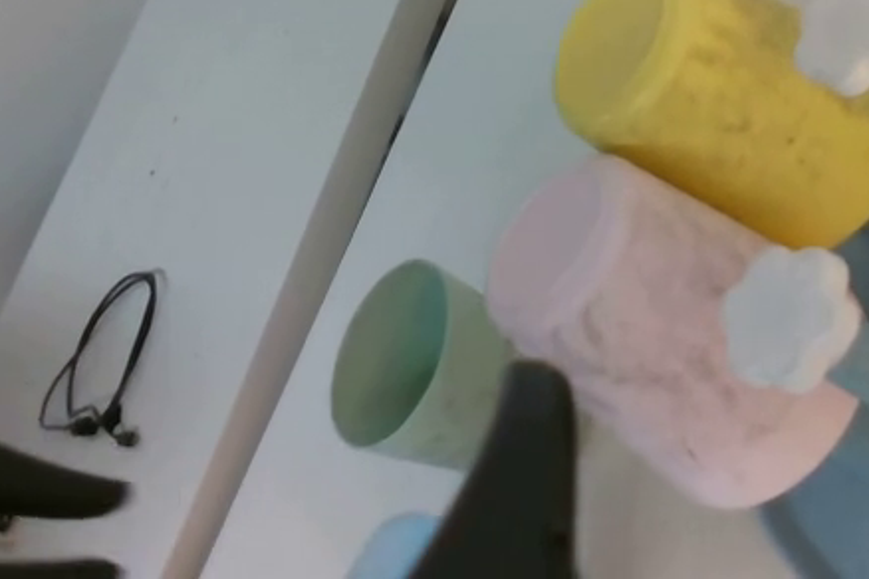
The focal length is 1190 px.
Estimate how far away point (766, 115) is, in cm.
32.5
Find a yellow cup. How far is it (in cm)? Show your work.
Pixel: (677, 78)
Opposite edges: (686, 190), (785, 5)
Span in the image = √((785 - 686)² + (190 - 5)²) = 210 px
True span ≈ 6.0 cm
Distance from the camera = focal length · true span / span in the image = 1190 · 6.0 / 210 = 34.0 cm
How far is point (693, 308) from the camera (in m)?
0.301
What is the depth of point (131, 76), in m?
1.292
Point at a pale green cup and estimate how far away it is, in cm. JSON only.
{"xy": [421, 359], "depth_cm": 51.9}
